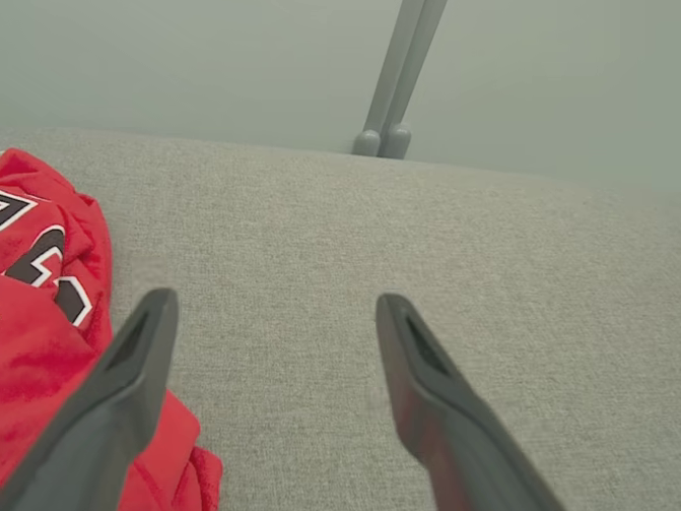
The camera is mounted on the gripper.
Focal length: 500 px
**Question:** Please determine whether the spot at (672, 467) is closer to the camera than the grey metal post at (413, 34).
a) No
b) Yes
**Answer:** b

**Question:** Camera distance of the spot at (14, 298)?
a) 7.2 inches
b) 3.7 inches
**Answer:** a

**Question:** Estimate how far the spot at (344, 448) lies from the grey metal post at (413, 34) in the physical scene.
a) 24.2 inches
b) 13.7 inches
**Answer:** a

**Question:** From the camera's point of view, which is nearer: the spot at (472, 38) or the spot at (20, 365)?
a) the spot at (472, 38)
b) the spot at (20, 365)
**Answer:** b

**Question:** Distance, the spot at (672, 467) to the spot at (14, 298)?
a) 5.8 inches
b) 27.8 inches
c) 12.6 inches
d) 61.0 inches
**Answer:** c

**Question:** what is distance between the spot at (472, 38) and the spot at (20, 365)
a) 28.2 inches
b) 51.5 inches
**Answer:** a

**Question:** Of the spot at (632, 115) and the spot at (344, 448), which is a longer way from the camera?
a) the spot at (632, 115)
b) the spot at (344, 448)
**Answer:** a

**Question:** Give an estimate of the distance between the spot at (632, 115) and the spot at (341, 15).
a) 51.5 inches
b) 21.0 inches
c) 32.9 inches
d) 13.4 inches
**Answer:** b

